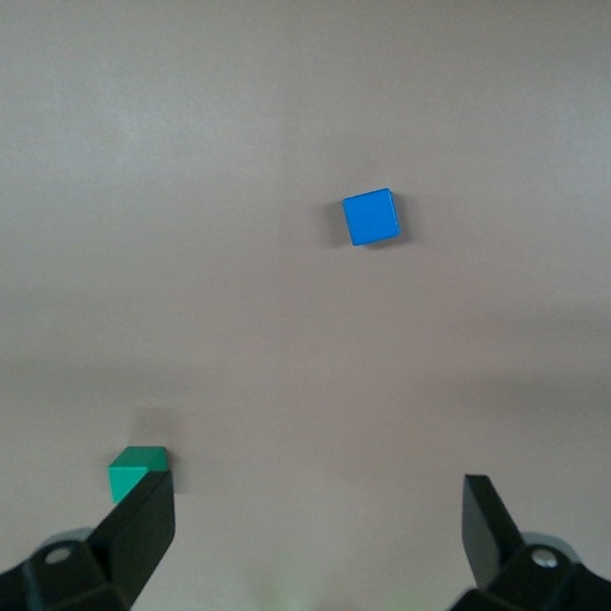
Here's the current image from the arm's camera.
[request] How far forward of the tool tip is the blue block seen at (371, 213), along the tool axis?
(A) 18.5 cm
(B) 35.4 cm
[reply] B
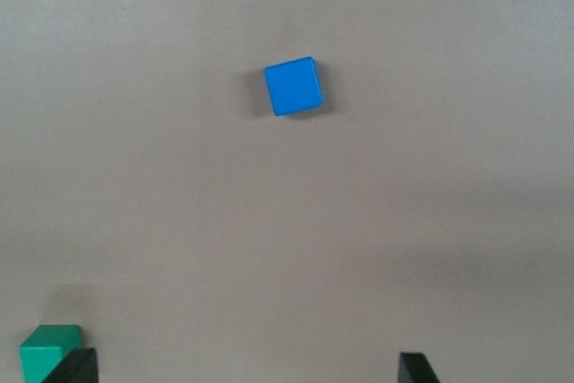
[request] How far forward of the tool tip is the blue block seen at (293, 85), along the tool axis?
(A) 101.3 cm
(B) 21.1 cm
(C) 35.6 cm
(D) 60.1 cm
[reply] C
